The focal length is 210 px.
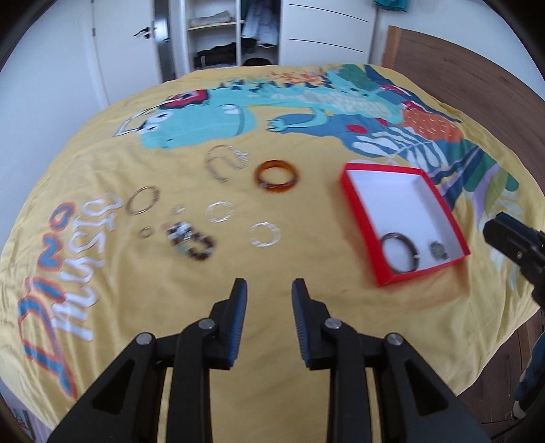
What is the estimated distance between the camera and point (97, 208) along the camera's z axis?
1.002 feet

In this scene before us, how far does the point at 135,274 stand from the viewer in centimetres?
23.9

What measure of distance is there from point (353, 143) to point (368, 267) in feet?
1.031

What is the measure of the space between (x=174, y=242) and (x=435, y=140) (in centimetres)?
75.1

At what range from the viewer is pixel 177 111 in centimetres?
54.8

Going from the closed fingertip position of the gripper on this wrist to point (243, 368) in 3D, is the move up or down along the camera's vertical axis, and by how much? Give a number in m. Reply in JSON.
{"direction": "down", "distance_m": 0.108}

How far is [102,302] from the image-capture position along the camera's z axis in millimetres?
205

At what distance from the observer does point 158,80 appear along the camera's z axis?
1.237m

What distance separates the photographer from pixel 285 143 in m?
0.420

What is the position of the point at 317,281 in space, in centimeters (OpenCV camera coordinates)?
(5.8, 6.3, 24.6)

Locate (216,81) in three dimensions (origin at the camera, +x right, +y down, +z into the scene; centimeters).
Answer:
(-23.5, -65.3, 73.2)

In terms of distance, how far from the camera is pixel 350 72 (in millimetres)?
807

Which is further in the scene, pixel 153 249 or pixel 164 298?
pixel 153 249

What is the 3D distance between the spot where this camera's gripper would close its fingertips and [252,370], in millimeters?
122

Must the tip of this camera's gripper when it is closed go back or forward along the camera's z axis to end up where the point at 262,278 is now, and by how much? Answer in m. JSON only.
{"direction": "forward", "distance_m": 0.120}

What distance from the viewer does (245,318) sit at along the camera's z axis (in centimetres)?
21.8

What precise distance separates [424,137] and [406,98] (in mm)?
287

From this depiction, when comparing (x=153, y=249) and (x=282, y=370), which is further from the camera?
(x=153, y=249)

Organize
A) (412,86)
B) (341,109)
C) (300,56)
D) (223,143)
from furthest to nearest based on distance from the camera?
(300,56) → (412,86) → (341,109) → (223,143)

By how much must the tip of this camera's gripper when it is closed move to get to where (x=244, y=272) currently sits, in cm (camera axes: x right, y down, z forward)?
(-3.1, 1.8, 12.5)

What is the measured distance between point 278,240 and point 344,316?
134mm

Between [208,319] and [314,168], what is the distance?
1.144 ft

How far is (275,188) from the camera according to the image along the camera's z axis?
1.130ft

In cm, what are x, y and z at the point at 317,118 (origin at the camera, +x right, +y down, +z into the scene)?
(13.0, -30.4, 50.4)

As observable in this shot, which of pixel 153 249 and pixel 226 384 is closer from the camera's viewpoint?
pixel 226 384

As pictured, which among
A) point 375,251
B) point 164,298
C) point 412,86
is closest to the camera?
point 164,298

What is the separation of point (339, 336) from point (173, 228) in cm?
28.6
